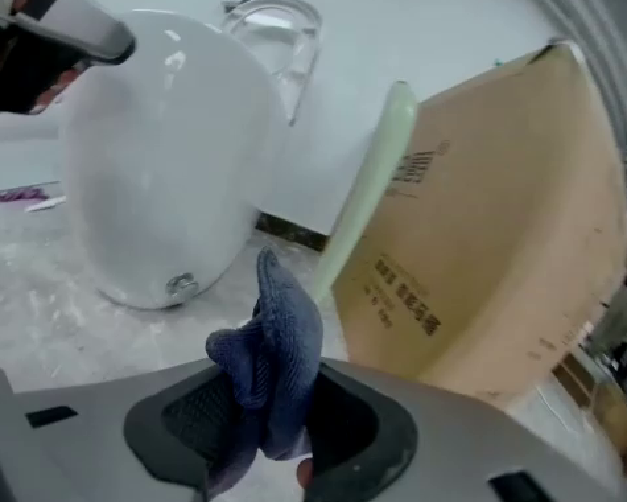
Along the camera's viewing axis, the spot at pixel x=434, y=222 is 32.8cm out.
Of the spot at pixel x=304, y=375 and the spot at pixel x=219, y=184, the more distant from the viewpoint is the spot at pixel x=219, y=184.
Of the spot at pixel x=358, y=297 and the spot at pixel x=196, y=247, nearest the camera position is the spot at pixel x=196, y=247.
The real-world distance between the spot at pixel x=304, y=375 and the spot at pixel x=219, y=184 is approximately 28.2cm.
